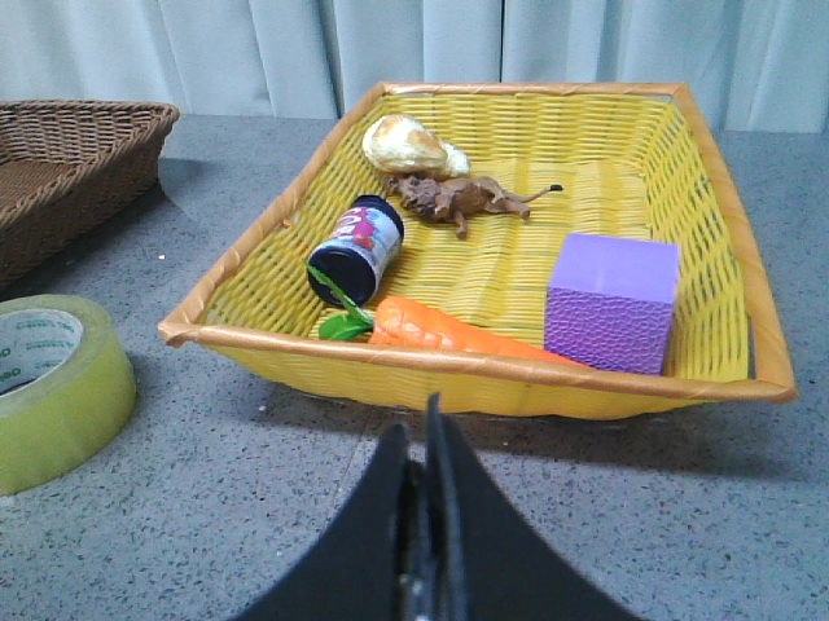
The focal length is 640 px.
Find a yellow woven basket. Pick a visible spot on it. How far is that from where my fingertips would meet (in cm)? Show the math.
Where the fingertips would meet: at (426, 470), depth ~ 11.7 cm
Yellow woven basket: at (631, 152), depth ~ 57.7 cm
Forward = object depth - fingertip depth = 57.7 - 11.7 = 46.0 cm
Right of the fingertips ~ 19.6 cm
Down from the fingertips ~ -16.1 cm
Straight-line distance = sqrt(forward**2 + right**2 + down**2) = sqrt(46.0**2 + 19.6**2 + (-16.1)**2) = 52.5 cm
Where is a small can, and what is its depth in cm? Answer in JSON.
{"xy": [355, 255], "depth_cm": 39.8}
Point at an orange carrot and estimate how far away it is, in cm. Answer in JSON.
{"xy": [407, 322], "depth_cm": 34.3}
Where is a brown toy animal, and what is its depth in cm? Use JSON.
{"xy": [454, 199], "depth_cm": 49.7}
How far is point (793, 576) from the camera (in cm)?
26.4
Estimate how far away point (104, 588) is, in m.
0.274
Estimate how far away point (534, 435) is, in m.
0.335
